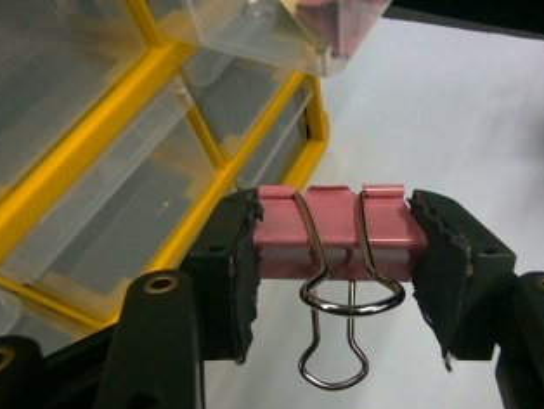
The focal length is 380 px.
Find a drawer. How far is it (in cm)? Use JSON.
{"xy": [92, 245], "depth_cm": 18.3}
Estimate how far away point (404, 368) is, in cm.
28.7
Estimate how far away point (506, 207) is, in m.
0.347
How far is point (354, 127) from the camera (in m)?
0.423
